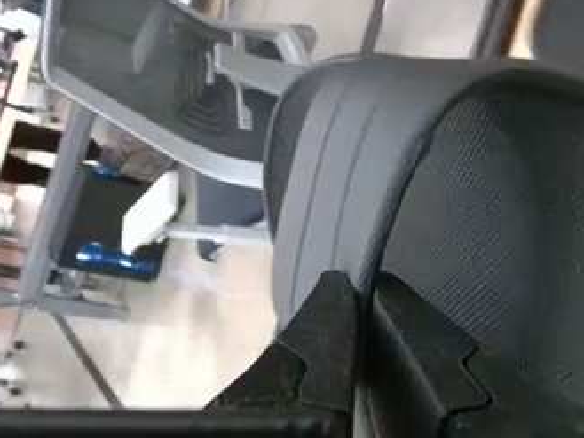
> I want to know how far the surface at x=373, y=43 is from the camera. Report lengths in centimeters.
202
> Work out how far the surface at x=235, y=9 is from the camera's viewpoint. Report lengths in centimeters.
297
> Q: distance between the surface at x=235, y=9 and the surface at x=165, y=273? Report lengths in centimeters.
140
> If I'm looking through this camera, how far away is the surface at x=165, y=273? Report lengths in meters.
2.78
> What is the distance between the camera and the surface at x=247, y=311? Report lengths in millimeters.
2177
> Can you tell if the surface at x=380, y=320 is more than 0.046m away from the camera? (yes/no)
Yes
